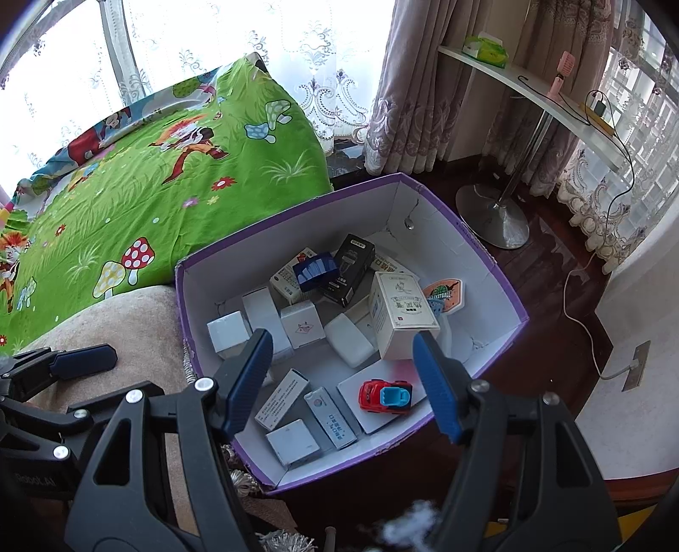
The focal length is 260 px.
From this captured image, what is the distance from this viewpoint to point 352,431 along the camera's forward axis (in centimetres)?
23.7

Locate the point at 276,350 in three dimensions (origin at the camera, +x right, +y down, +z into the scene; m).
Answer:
(-0.073, 0.095, 0.271)

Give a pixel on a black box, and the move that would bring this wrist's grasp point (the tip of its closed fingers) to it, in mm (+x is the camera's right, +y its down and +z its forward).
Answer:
(352, 268), offset (10, -32, 192)

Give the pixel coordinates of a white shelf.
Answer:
[548, 102]

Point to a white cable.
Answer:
(565, 311)

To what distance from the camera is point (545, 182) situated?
1065mm

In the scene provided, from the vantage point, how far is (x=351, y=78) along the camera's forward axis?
860mm

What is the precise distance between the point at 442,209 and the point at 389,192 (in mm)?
80

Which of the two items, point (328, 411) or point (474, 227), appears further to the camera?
point (474, 227)

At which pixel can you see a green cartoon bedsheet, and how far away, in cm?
[170,170], 34.1 cm

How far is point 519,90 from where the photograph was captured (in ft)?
1.55

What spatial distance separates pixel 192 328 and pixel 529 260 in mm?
1352

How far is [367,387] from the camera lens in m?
0.24

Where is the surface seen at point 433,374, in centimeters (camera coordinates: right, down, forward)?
(3.4, 4.1, 8.7)

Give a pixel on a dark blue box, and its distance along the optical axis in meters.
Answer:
(316, 272), 0.294 meters

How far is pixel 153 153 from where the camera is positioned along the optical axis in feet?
1.24

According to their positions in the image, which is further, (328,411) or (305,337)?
(305,337)

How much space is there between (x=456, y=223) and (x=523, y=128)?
1.28 metres

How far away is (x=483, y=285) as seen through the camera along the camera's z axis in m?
0.28

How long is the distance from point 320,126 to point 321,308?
86.9 cm

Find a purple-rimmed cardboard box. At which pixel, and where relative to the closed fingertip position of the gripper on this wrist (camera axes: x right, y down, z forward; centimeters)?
[501, 280], offset (17.2, -1.9, 12.0)

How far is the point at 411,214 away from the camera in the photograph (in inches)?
14.01

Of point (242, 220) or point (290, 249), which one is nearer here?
point (242, 220)
